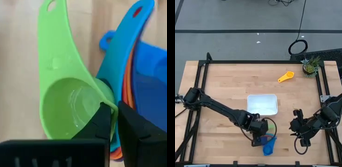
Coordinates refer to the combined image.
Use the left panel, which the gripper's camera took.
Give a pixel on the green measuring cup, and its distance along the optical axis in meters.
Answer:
[66,100], 0.125 meters

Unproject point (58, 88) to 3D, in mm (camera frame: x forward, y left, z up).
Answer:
(119, 19, -4)

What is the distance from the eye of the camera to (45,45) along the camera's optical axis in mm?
117

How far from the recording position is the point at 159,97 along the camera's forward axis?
0.427 ft

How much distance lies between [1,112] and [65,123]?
9.6cm

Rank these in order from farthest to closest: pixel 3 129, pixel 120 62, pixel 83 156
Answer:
pixel 3 129 > pixel 120 62 > pixel 83 156

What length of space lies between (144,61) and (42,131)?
14.6cm

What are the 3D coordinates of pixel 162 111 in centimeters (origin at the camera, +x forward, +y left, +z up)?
(12.4, -6.9, -2.5)

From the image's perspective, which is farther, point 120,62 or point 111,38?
point 111,38

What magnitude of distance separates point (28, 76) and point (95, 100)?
0.11 metres

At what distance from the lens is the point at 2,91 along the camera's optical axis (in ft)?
0.60

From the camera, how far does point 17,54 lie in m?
0.19

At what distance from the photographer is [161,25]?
0.21 meters

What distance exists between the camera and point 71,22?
0.644ft

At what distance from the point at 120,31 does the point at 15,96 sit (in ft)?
0.45

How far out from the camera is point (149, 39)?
0.671 feet

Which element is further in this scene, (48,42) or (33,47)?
(33,47)

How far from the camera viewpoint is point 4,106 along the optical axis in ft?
0.60
